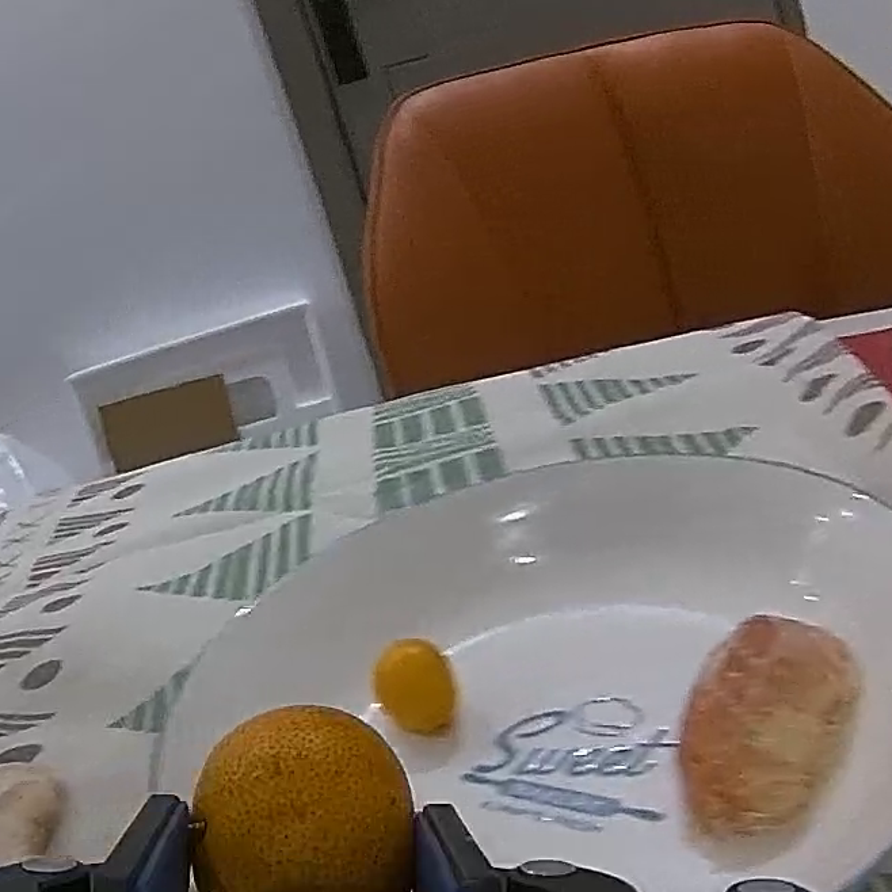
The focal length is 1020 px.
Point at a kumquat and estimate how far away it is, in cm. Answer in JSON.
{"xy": [415, 685], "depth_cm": 27.6}
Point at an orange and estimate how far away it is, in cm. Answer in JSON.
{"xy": [302, 831], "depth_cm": 12.7}
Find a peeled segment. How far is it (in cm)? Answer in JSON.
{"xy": [770, 723], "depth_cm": 21.7}
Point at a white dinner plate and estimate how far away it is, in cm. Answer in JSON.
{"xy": [754, 526], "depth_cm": 27.8}
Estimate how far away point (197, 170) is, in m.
1.635
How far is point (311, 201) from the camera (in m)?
1.643
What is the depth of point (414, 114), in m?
0.715
